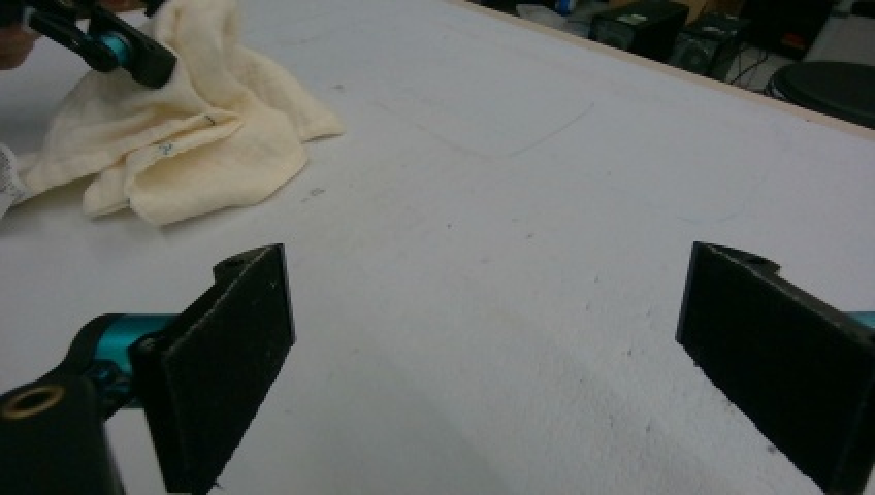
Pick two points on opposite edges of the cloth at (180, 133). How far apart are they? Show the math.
True size ≈ 14.1 cm
Endpoints: (92, 215), (263, 57)
Size in the image = √((263 − 92)² + (215 − 57)²) = 233 px
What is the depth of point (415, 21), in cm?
49.3
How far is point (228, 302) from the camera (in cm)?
7.5
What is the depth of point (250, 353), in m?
0.08
